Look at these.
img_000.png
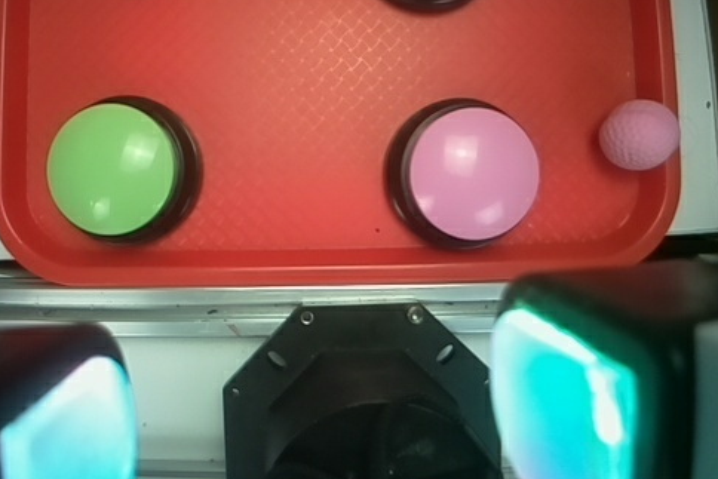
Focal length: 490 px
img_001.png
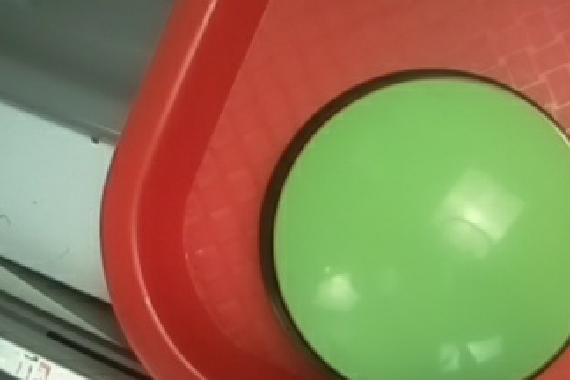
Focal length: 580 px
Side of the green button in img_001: right.
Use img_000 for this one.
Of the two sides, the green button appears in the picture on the left.
